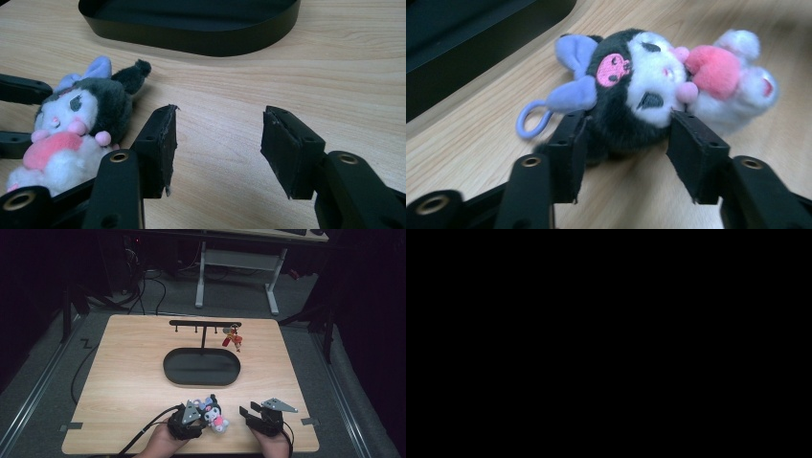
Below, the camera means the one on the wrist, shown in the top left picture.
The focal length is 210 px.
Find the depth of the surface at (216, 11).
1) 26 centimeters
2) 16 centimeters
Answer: 1) 26 centimeters
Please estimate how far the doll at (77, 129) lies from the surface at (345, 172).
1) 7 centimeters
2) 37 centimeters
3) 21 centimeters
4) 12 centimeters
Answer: 4) 12 centimeters
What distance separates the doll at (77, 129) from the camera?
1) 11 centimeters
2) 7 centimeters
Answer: 1) 11 centimeters
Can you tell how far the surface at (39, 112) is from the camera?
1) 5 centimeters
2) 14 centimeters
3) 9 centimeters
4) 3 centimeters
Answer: 2) 14 centimeters
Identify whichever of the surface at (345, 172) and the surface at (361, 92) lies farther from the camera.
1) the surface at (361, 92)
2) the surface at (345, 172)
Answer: 1) the surface at (361, 92)
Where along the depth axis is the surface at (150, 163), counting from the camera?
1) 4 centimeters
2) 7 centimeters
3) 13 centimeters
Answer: 2) 7 centimeters
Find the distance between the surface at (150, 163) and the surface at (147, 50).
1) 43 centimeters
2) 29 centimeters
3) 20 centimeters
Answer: 3) 20 centimeters
